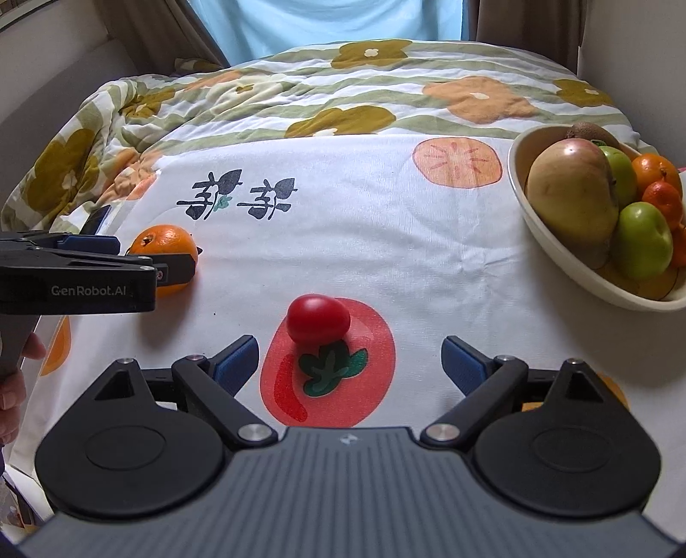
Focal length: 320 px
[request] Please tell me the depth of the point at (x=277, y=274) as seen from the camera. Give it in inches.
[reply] It's about 8.6in away.
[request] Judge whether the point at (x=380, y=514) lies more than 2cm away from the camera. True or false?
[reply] True
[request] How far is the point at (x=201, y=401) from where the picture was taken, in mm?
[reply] Estimated at 66mm.
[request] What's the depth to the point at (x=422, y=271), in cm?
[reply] I'd say 20.4cm.
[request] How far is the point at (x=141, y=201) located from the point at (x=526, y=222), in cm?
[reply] 37.9cm or so.
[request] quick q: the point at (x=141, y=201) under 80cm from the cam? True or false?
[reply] True
